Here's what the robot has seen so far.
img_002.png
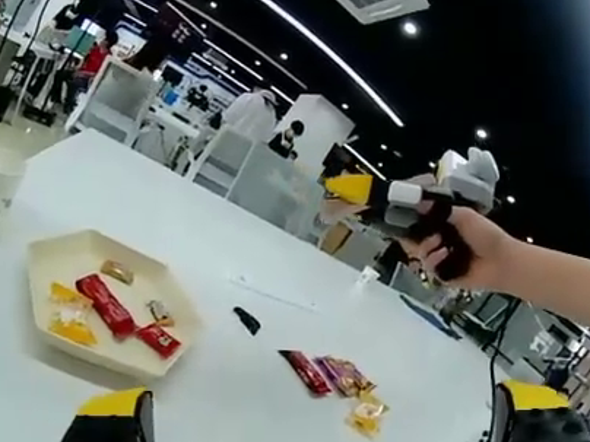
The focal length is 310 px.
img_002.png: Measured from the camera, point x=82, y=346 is 187 millimetres away.
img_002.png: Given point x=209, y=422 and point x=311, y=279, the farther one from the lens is point x=311, y=279.
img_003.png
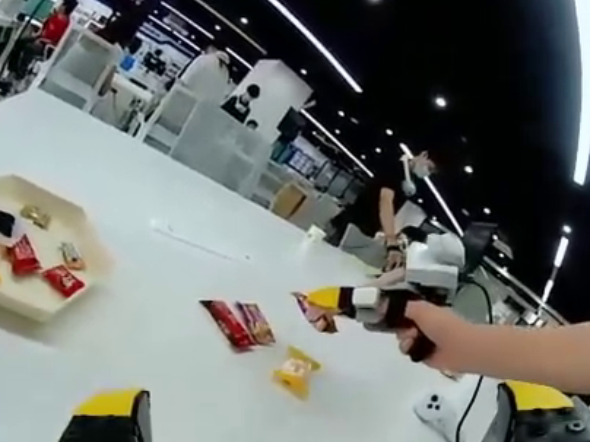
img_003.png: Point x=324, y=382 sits 406 millimetres from the camera.
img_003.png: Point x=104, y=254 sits 294 millimetres from the camera.
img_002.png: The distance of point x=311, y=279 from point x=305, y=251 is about 294 millimetres.
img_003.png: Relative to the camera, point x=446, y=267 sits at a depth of 327 millimetres.
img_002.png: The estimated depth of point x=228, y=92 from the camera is 5970 millimetres.
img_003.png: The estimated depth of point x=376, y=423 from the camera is 372 millimetres.
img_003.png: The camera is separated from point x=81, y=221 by 316 millimetres.
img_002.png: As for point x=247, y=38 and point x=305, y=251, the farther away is point x=247, y=38.
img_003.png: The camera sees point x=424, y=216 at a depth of 5120 millimetres.
